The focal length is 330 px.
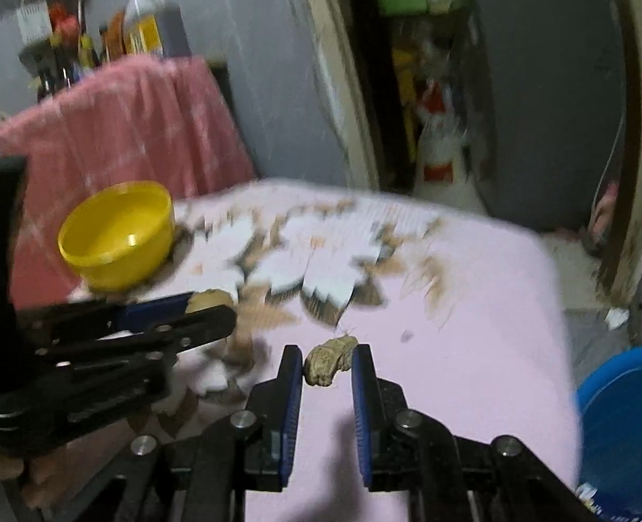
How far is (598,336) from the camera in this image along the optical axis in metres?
0.596

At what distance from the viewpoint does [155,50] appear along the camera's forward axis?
18.07 inches

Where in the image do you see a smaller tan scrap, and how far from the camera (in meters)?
(330, 363), 0.121 meters

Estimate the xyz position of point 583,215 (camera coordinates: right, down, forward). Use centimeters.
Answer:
(91.2, -17.2, 86.1)

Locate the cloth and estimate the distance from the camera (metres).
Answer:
[463,363], 0.164 metres

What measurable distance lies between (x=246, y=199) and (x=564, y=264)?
0.984m

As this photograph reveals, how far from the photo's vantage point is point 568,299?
72.9cm

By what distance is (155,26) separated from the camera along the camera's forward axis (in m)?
0.433

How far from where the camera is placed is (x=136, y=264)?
0.923ft

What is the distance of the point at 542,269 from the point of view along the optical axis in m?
0.230

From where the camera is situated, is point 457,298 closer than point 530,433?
No

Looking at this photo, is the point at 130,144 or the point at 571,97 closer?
the point at 130,144

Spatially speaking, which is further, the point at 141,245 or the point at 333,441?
the point at 141,245

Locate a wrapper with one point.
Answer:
(612,514)

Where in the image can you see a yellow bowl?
(116, 234)

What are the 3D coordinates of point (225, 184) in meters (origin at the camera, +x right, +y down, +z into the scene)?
(-0.181, -0.146, 0.590)

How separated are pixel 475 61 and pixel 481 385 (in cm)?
108.3

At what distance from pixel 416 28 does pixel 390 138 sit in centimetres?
64.4

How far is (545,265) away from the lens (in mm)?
237

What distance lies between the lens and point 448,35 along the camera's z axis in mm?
1114

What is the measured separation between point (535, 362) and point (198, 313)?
0.629ft
